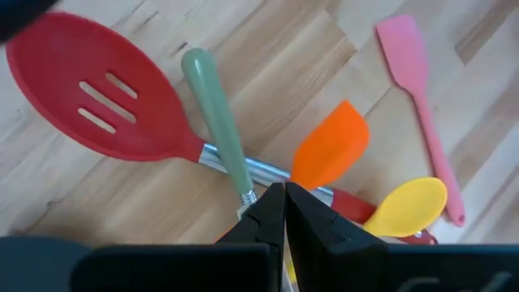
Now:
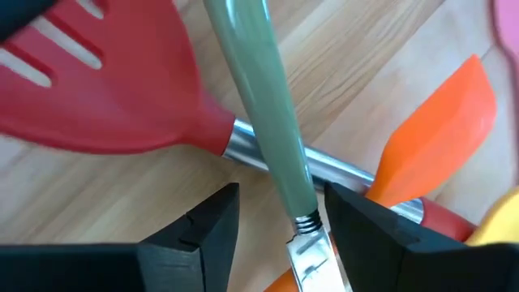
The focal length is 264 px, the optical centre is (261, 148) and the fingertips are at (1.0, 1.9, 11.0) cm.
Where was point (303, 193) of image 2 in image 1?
[245, 181]
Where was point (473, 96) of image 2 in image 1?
[347, 125]
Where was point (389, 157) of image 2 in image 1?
[298, 161]
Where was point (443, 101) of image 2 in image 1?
[328, 128]
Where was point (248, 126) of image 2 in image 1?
[214, 147]
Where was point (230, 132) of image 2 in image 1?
[201, 149]
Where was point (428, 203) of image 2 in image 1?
[340, 192]
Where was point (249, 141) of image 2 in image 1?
[214, 155]
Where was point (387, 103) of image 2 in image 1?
[311, 128]
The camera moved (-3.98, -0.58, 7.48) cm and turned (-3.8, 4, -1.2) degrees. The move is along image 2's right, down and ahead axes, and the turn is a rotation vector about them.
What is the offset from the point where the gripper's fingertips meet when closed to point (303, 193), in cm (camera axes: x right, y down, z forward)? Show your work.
In image 1: (245, 181)
Lens distortion: small
Without the rotation = (245, 181) rotated by (3.8, -4, 1.2) degrees = (226, 163)
Parallax in x = 226 - 303 = -77 px
Pixels from centre = 226 - 261 = -35 px
Depth = (focal length * move right - pixels from centre * move ahead) / parallax = (264 * (-3.98) - (-35) * 7.48) / (-77) = (-1050.72 - (-261.8)) / (-77) = -788.92 / (-77) = 10.2 cm
Right of the camera = (x - centre x) * depth / focal length = (303 - 261) * 10.2 / 264 = 1.6 cm
Down from the camera = (y - centre y) * depth / focal length = (193 - 148) * 10.2 / 264 = 1.7 cm
From the fingertips = (right, down, depth) - fingertips = (1.6, 1.7, 10.2) - (1.0, 1.9, 11.0) = (0.6, -0.2, -0.8) cm
Between the fingers? yes
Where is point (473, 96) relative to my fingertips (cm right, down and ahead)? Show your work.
In image 1: (347, 125)
Lens distortion: small
Without the rotation = (347, 125) rotated by (3.8, -4, 1.2) degrees = (328, 109)
Parallax in x = 328 - 473 = -145 px
Pixels from centre = 328 - 261 = 67 px
Depth = (focal length * move right - pixels from centre * move ahead) / parallax = (264 * (-3.98) - 67 * 7.48) / (-145) = (-1050.72 - 501.16) / (-145) = -1551.88 / (-145) = 10.7 cm
Right of the camera ~ 8.8 cm
Down from the camera ~ -2.1 cm
From the fingertips = (right, down, depth) - fingertips = (8.8, -2.1, 10.7) - (1.0, 1.9, 11.0) = (7.8, -4.0, -0.3) cm
Between the fingers? no
